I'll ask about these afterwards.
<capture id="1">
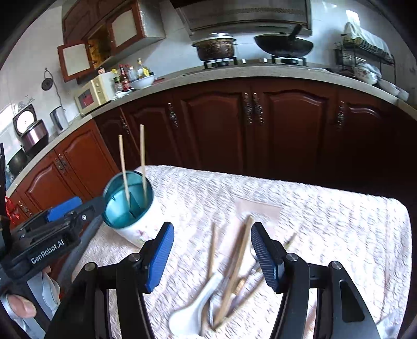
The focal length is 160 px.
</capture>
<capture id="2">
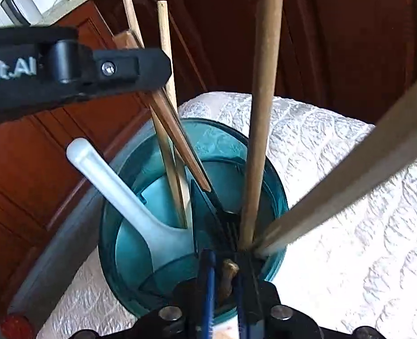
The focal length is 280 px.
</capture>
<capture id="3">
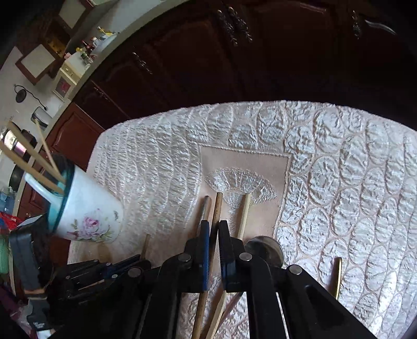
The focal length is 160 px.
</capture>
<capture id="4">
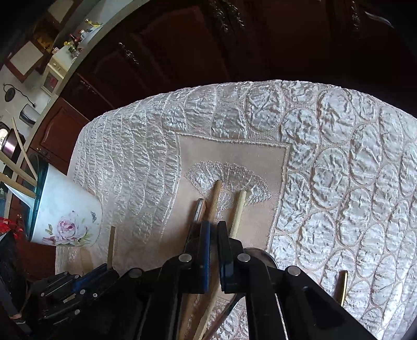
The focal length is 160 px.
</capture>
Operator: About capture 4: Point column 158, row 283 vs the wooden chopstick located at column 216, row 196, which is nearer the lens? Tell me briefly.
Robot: Point column 158, row 283.
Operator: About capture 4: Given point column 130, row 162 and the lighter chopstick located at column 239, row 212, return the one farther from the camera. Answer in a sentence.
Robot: Point column 130, row 162 is further away.
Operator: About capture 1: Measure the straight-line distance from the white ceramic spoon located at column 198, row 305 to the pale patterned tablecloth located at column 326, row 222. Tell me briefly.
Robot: Around 11.5 inches, point to point.
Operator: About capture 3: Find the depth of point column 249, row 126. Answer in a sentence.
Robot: Point column 249, row 126 sits about 5.8 inches away.
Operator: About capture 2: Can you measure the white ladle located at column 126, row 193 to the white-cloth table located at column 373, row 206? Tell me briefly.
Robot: 8.0 inches
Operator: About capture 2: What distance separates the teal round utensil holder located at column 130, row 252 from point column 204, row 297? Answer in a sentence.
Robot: That's roughly 4.1 inches.
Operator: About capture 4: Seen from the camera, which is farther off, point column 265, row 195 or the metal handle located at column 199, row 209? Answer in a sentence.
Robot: The metal handle located at column 199, row 209 is further away.
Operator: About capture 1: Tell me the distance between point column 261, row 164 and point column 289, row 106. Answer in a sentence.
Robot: It's about 13.8 inches.
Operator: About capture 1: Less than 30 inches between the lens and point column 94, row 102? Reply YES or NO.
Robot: NO
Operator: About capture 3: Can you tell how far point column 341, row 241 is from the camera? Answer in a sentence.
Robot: I'd estimate 4.1 inches.
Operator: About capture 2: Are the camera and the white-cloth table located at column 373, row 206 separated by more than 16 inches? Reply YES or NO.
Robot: NO
